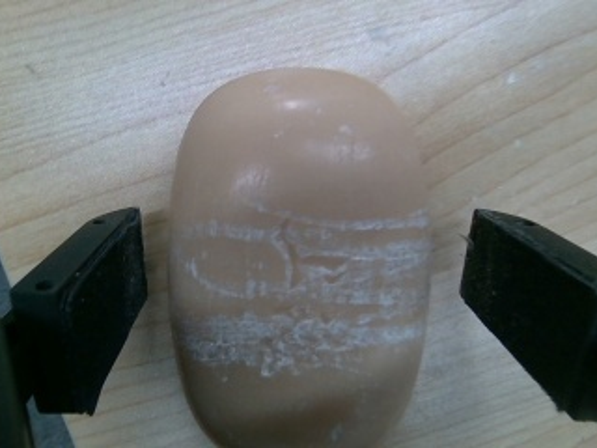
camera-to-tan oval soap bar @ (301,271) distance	8 centimetres
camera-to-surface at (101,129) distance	10 centimetres
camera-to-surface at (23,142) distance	10 centimetres
